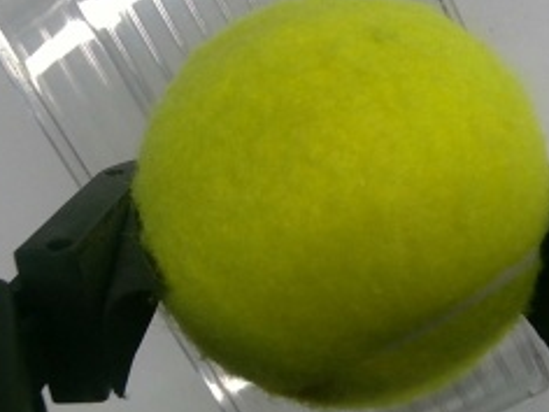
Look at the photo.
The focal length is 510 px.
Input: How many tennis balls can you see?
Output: One
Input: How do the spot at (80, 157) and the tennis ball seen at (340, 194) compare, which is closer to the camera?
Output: The tennis ball seen at (340, 194)
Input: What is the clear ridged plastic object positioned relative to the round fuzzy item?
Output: The clear ridged plastic is behind the tennis ball.
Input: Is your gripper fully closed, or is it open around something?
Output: It is open around a tennis ball, with the jaws held apart on either side.
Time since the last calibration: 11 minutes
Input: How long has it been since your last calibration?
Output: 11 minutes
